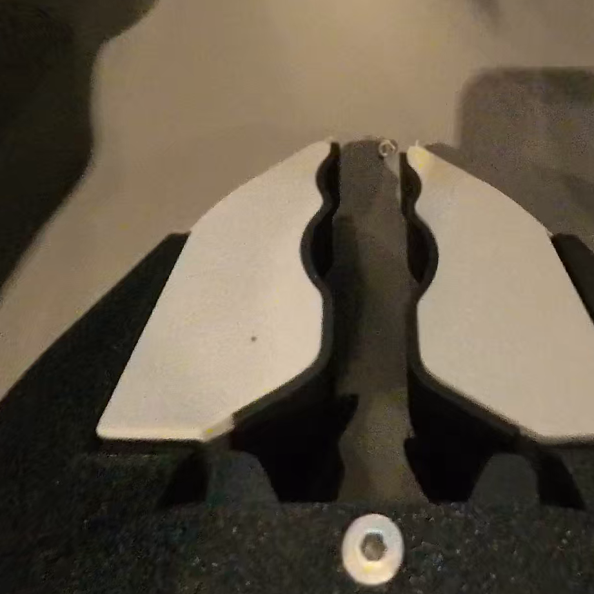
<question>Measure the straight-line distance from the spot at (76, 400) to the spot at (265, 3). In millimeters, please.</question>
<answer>139 mm</answer>
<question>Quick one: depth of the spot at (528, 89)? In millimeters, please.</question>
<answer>144 mm</answer>
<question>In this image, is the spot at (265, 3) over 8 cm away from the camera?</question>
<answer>Yes</answer>
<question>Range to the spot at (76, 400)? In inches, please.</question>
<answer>3 in</answer>
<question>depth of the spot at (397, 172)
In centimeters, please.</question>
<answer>15 cm</answer>
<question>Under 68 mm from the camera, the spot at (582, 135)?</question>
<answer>No</answer>
